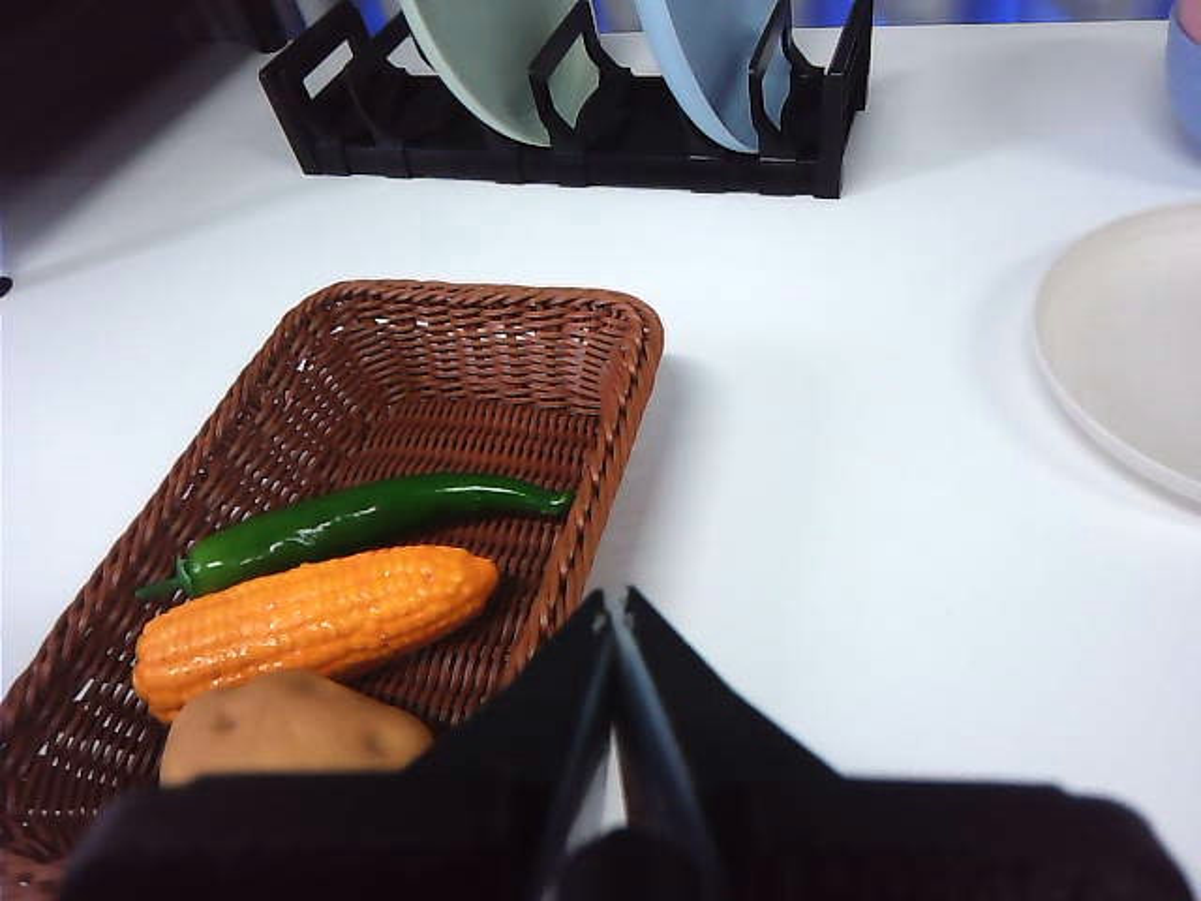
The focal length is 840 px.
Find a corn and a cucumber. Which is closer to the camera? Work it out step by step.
Corn: pixel (310, 620), depth ≈ 31.4 cm
Cucumber: pixel (359, 524), depth ≈ 36.4 cm
Depths: 31.4 < 36.4
Closer: corn
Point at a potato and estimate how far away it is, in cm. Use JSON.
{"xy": [291, 729], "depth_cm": 26.9}
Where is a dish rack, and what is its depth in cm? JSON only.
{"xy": [638, 164], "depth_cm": 57.5}
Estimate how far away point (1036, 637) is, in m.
0.330
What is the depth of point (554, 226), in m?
0.571
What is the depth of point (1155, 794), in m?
0.287
